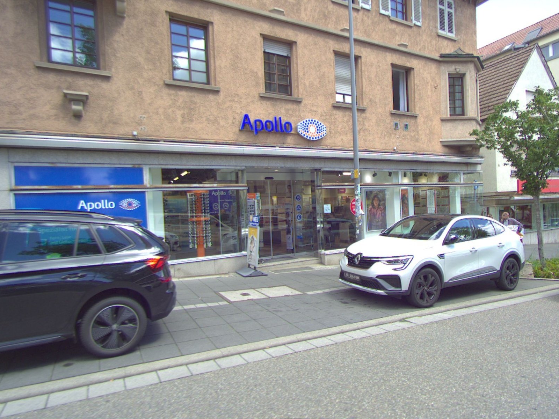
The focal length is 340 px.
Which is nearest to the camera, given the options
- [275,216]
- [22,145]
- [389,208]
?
[22,145]

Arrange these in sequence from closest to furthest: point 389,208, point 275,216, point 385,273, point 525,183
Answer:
point 385,273, point 525,183, point 389,208, point 275,216

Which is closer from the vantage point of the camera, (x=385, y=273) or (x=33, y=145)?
(x=385, y=273)

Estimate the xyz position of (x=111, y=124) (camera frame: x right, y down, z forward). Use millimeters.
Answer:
(-3668, -1799, 7782)

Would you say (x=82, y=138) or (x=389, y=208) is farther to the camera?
(x=389, y=208)

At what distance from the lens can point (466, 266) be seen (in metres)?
6.40

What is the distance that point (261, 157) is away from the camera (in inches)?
371

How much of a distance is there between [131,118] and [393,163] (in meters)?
8.23

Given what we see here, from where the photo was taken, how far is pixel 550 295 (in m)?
6.42

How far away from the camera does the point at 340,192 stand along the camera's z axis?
2011cm

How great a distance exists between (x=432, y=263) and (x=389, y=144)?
6545 millimetres

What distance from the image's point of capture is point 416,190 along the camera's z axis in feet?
53.4

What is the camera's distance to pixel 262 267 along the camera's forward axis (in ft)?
30.9

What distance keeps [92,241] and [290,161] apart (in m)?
6.67

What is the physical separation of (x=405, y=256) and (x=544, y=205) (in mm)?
18661

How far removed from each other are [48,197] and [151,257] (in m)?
4.55

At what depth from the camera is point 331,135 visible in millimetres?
10514

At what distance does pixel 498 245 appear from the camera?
691 cm

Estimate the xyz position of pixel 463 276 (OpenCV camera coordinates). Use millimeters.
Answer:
(3494, 1213, 6345)

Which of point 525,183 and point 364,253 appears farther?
point 525,183

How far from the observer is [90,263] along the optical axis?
372 cm

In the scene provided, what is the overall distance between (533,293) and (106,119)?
31.4 feet

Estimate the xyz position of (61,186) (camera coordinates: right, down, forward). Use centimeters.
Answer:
(-447, -46, 732)
